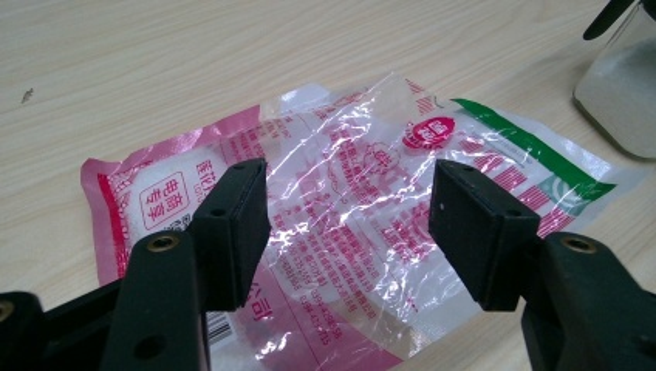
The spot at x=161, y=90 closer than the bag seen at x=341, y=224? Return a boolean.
false
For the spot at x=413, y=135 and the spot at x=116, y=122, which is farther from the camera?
the spot at x=116, y=122
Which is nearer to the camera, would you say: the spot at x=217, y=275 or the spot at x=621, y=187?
the spot at x=217, y=275
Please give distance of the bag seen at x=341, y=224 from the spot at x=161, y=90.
0.177 m
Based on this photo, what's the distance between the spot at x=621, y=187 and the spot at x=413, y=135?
0.129 m
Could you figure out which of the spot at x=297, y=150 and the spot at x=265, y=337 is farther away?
the spot at x=297, y=150
